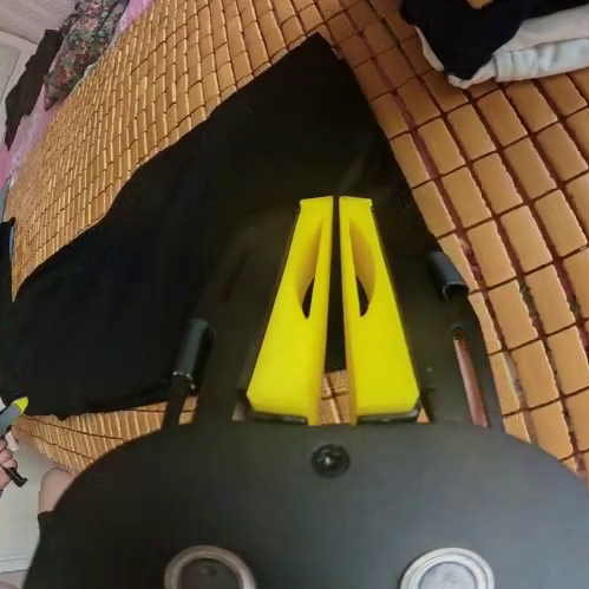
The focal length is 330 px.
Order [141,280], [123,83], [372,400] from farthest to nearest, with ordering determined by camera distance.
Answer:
1. [123,83]
2. [141,280]
3. [372,400]

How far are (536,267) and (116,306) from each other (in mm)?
434

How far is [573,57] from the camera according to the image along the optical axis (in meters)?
0.12

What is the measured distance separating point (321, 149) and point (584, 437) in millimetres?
271

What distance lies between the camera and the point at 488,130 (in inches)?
6.74

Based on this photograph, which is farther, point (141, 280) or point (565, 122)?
point (141, 280)

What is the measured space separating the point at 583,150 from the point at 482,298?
113 mm

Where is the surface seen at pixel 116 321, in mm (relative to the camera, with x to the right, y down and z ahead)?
(-222, 44, 395)

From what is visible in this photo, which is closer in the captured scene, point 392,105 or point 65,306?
point 392,105

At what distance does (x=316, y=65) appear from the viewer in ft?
0.79

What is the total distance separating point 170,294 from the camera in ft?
1.10

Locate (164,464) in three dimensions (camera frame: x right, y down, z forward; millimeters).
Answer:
(-23, 31, 54)

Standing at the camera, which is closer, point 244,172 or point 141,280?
point 244,172

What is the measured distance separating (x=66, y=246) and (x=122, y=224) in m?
0.18

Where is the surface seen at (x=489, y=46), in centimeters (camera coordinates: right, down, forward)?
(10.1, -12.2, 11.7)

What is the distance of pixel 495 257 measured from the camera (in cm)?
17.5

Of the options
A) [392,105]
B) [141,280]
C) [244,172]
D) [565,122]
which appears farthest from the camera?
[141,280]

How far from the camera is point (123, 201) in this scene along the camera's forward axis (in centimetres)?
40.6

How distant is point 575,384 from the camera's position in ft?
0.49

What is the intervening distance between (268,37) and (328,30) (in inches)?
3.07

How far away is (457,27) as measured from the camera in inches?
4.73

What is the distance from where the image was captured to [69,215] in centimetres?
53.9

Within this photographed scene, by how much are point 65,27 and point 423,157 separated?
0.94 metres
